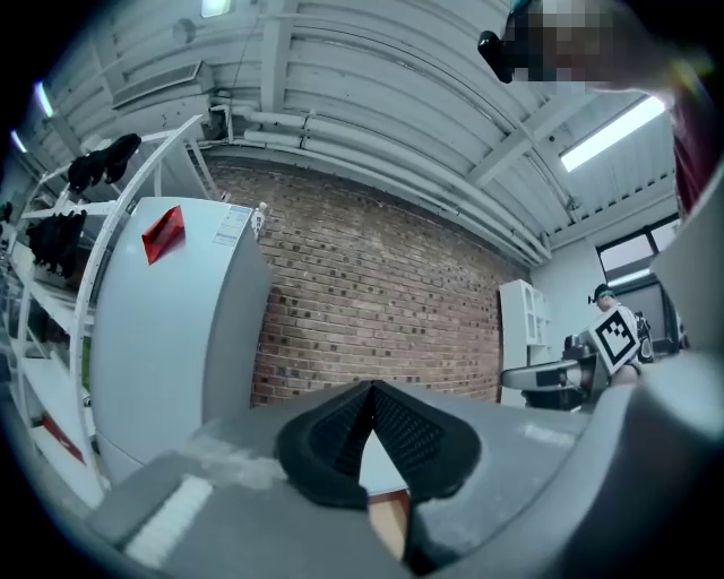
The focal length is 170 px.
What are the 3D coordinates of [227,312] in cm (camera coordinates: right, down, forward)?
(-39.1, 5.9, 41.0)

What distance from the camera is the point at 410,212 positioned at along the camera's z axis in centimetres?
144.3

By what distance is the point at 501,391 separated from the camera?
130.9cm

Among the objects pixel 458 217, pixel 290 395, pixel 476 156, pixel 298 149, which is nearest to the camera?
pixel 290 395

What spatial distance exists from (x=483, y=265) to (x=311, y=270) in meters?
1.726

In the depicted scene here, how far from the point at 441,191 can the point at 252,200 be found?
1.509 meters

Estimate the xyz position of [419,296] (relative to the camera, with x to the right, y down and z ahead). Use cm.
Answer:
(40.6, 3.5, 124.0)

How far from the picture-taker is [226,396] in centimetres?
42.0

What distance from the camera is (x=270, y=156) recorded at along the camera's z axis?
1133mm

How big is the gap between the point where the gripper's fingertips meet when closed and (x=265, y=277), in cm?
80.0

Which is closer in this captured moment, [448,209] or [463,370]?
[463,370]

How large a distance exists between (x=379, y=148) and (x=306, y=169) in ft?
2.127

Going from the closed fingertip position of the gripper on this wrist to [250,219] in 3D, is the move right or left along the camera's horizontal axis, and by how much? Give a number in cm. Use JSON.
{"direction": "left", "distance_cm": 34.5}

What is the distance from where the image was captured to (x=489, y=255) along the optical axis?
171.2cm

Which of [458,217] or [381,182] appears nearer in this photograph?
[381,182]

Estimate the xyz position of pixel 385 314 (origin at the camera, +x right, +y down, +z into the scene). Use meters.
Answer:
(0.136, 0.152, 1.120)

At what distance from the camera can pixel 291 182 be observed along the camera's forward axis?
3.761 feet

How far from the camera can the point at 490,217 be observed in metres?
1.422

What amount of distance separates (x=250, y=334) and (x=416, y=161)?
1500mm

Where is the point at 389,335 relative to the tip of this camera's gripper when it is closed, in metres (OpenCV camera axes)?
(0.156, 0.231, 0.985)

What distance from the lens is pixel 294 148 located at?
1.001 metres

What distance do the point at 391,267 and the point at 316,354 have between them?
78.1 cm

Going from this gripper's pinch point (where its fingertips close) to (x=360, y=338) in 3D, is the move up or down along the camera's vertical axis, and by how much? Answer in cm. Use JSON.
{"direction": "down", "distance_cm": 23.5}

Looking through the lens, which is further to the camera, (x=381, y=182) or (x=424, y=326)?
(x=381, y=182)

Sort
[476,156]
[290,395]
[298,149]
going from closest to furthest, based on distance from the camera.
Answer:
1. [290,395]
2. [298,149]
3. [476,156]

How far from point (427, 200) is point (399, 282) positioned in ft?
3.131

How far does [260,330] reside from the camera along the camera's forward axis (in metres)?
0.861
